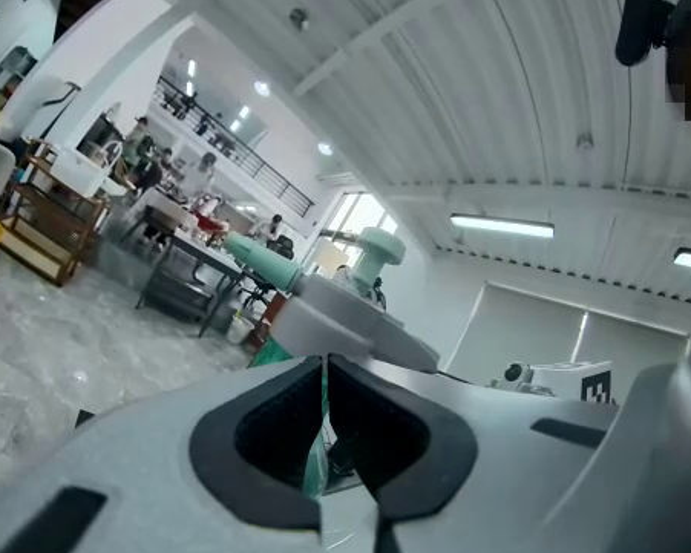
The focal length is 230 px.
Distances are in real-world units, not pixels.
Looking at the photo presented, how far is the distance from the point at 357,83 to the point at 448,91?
2.932 ft

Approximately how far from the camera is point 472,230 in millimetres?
3472

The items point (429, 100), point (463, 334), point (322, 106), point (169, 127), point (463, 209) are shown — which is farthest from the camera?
point (169, 127)

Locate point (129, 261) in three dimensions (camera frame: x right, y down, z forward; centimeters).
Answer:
(-208.6, -8.0, 169.5)

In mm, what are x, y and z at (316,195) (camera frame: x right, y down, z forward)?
(-715, -2055, 5576)

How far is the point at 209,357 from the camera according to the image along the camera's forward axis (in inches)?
72.73

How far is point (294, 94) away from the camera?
6.767 feet

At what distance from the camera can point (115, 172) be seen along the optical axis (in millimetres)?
2232

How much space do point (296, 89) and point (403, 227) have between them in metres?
2.729

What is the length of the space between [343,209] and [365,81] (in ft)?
12.124

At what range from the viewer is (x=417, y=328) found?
14.869ft

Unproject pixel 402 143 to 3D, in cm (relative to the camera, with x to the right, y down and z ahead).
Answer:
(70.1, -153.3, 242.3)

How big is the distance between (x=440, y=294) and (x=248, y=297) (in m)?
3.474

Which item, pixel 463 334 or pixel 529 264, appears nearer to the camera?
pixel 529 264

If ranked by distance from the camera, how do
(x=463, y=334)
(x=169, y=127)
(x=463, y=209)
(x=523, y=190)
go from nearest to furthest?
(x=523, y=190), (x=463, y=209), (x=463, y=334), (x=169, y=127)

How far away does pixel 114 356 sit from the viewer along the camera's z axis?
1011 mm

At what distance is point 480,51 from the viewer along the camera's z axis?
3.498 ft

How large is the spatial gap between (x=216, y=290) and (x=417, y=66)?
2.914m

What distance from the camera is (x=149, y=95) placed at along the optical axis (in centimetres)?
290.3

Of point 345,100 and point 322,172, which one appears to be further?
point 322,172

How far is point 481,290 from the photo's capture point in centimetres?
398.1

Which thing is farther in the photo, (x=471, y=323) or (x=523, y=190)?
(x=471, y=323)

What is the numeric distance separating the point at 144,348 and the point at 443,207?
381.1cm
